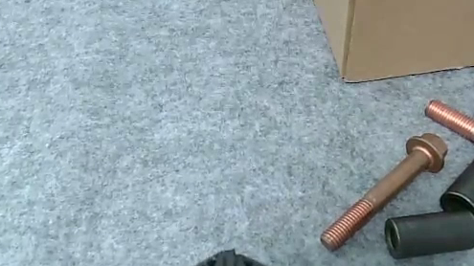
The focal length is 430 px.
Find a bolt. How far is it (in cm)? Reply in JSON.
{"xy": [388, 193], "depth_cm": 19.8}
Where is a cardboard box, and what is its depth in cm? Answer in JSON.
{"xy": [455, 16], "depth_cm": 21.4}
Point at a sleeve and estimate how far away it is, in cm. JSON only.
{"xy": [432, 235], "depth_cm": 17.8}
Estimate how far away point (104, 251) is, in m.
0.198
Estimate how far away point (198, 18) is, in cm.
28.2
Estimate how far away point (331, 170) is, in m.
0.215
